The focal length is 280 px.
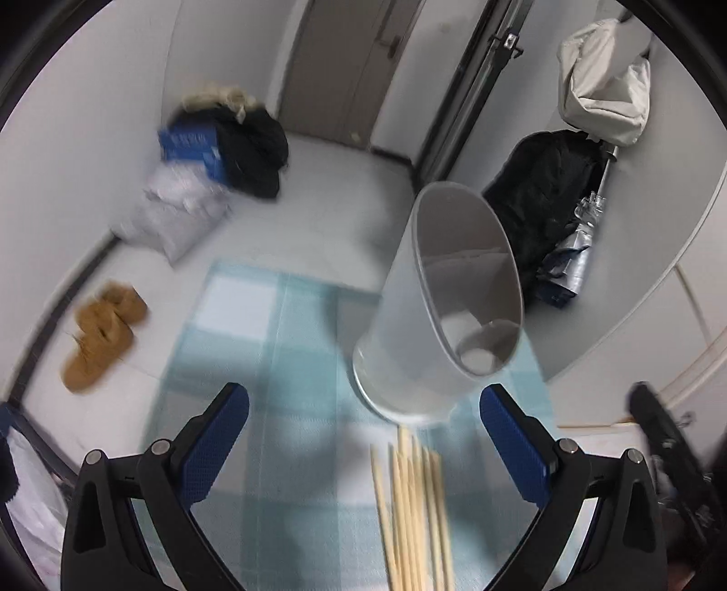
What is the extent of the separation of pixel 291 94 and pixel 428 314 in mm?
2495

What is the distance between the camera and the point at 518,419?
7.9 centimetres

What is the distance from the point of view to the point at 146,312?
63.0 centimetres

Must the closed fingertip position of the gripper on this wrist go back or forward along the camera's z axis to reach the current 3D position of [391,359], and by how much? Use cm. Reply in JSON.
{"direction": "forward", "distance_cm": 6.2}

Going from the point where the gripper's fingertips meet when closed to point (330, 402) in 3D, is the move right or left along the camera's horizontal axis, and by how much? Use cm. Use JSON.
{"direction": "left", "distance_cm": 2.8}

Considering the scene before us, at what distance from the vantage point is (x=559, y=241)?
38.3 centimetres

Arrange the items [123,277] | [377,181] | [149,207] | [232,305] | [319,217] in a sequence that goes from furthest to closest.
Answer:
[377,181] → [319,217] → [149,207] → [123,277] → [232,305]

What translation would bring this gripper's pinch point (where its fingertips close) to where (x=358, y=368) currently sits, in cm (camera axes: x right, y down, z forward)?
(-0.4, 1.6, 11.1)

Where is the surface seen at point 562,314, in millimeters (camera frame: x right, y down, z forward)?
(379, 8, 436)

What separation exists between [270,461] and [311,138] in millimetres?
2464

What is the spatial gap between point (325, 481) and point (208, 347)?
154 millimetres

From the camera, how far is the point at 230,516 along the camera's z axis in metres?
0.14

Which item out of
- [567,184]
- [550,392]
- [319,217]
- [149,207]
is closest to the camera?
[567,184]

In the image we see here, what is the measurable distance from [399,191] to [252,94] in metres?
1.31

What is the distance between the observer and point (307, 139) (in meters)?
1.99

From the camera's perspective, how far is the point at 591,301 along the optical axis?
36.9 cm

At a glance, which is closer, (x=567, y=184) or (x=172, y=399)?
(x=172, y=399)

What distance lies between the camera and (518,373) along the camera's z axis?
32.4cm

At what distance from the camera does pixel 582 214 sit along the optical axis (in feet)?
1.15

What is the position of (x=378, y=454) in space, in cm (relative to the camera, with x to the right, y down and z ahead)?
(1.3, 12.1, 21.3)

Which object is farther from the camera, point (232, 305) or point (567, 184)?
point (567, 184)

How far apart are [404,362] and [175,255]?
0.86 meters

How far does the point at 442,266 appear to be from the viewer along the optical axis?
16.5 cm

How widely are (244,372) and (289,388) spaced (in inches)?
1.66

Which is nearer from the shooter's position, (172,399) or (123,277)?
(172,399)

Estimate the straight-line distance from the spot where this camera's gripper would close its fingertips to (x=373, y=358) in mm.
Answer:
84

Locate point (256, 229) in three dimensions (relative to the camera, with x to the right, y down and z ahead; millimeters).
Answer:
(-421, -319, 1027)
